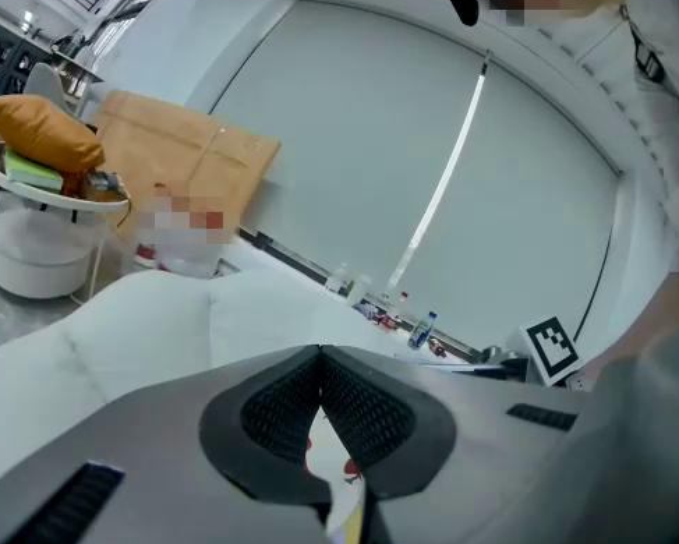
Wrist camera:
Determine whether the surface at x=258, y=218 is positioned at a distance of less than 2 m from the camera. Yes
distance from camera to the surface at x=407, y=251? Around 1.34 m
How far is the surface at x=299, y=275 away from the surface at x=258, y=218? Around 0.49 m
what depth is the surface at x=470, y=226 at Around 1.30 m
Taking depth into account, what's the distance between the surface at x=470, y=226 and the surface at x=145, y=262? Around 1.92 m
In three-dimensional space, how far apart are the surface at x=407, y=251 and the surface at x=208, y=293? Around 1.19 m
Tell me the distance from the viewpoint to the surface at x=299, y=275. Around 1.38 m
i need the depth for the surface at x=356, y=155 Around 1.27 m
